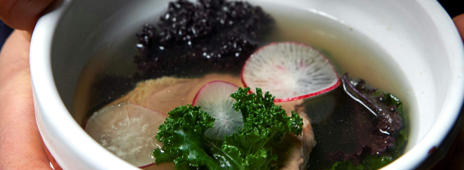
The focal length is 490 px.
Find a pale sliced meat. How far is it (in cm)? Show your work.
Pixel: (171, 91)
Edges: (109, 104), (239, 77)
Apparent size = sqrt((239 - 109)^2 + (104 - 77)^2) = 133 px
Physical size: about 5.0 cm
Depth = focal length * physical size / apparent size = 490 * 5.0 / 133 = 18.4 cm
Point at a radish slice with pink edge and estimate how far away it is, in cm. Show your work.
Pixel: (289, 71)
Edges: (242, 68), (338, 75)
Apparent size = sqrt((338 - 242)^2 + (75 - 68)^2) = 96 px
Physical size: about 3.9 cm
Depth = focal length * physical size / apparent size = 490 * 3.9 / 96 = 19.9 cm
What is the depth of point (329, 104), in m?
0.186
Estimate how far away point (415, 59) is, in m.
0.194
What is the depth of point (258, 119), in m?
0.147
